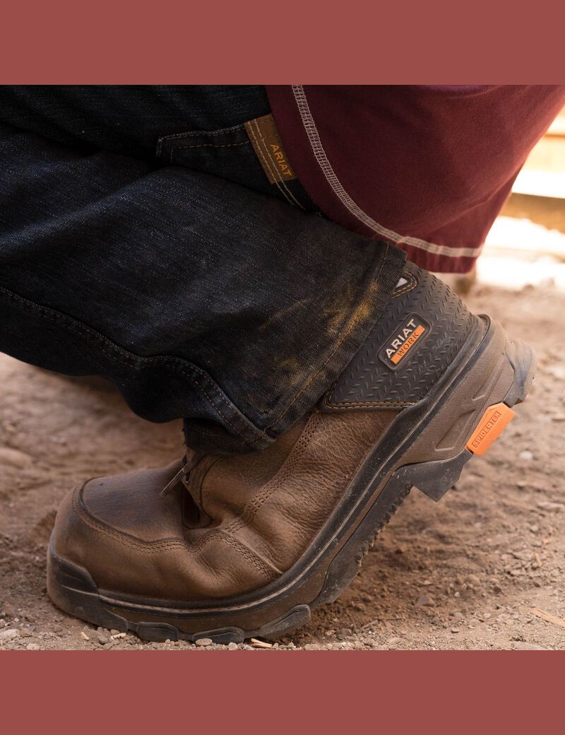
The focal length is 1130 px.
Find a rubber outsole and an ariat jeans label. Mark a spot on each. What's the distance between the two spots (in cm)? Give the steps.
Rubber outsole: at (330, 550), depth ≈ 63.8 cm
Ariat jeans label: at (270, 149), depth ≈ 58.2 cm
Difference across the image ≈ 21.9 cm
Depth difference = 63.8 - 58.2 = 5.6 cm
Total distance = √(difference across the image² + depth difference²) = √(21.9² + 5.6²) = 22.6 cm
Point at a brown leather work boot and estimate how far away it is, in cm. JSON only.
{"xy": [294, 484], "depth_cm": 64.1}
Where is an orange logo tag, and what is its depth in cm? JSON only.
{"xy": [489, 427], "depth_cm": 65.5}
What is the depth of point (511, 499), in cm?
76.8
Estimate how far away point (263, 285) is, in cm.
60.0
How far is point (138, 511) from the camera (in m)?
0.67
